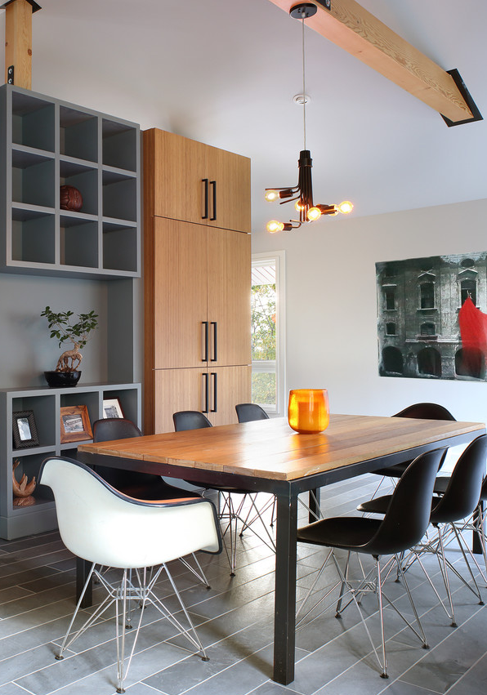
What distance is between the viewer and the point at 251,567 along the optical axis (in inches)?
135

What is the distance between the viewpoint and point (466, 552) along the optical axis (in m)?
3.74

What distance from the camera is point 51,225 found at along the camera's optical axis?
168 inches

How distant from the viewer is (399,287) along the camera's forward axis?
22.1ft

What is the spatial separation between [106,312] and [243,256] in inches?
48.6

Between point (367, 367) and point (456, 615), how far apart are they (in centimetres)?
432

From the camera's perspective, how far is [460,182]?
605cm

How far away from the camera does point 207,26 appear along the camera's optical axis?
15.1ft

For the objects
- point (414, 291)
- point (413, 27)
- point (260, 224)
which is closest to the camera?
point (413, 27)

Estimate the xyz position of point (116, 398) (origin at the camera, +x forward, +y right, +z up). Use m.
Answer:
(4.76, -0.93, -0.38)

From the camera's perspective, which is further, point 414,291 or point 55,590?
point 414,291

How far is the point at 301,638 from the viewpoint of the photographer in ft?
8.46

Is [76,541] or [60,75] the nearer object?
[76,541]

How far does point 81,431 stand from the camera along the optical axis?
4505mm

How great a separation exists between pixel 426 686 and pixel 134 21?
434cm

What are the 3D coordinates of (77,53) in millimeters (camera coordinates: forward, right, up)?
(4782, -1203, 2126)

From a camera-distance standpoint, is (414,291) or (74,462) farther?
(414,291)

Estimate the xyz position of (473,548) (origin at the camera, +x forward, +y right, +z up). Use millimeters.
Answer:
(3708, 1317, -1152)

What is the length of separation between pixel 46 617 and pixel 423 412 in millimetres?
2671

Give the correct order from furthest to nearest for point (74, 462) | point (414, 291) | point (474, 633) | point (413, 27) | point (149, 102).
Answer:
point (414, 291) > point (149, 102) > point (413, 27) > point (474, 633) > point (74, 462)

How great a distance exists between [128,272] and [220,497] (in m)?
1.85

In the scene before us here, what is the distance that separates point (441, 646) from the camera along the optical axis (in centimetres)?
252

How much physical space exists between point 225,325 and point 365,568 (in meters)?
2.44
